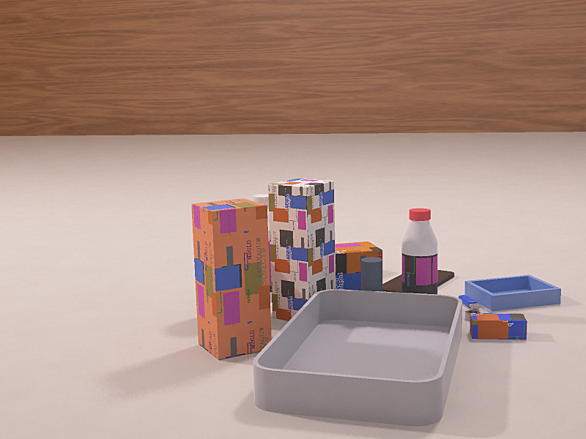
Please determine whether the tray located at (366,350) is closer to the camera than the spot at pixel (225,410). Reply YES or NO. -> NO
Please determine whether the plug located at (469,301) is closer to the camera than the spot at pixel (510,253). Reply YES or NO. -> YES
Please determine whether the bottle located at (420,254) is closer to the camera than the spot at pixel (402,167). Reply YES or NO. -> YES
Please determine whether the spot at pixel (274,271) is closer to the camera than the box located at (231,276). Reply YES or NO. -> NO
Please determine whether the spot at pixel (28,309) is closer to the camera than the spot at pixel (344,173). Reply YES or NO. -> YES
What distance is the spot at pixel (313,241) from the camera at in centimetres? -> 107.9cm
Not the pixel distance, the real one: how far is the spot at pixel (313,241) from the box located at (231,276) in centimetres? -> 16.7cm
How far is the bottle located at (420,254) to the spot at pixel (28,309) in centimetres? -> 60.2cm
